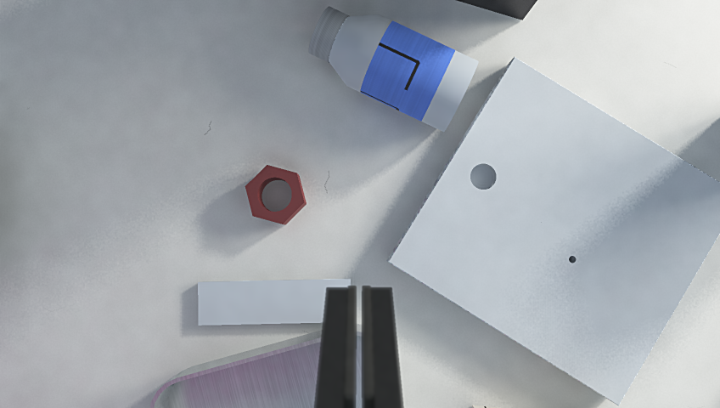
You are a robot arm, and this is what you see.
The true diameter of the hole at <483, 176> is 1.6 centimeters.
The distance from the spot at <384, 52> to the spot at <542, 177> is 12.1 centimeters.
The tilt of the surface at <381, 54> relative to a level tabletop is 10°.
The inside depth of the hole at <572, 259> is 0.7 centimeters.
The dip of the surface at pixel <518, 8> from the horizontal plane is 90°.
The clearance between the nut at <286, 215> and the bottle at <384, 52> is 6.0 centimeters.
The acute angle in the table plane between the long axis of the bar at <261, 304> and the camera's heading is 85°.
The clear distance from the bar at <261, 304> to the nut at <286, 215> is 3.4 centimeters.
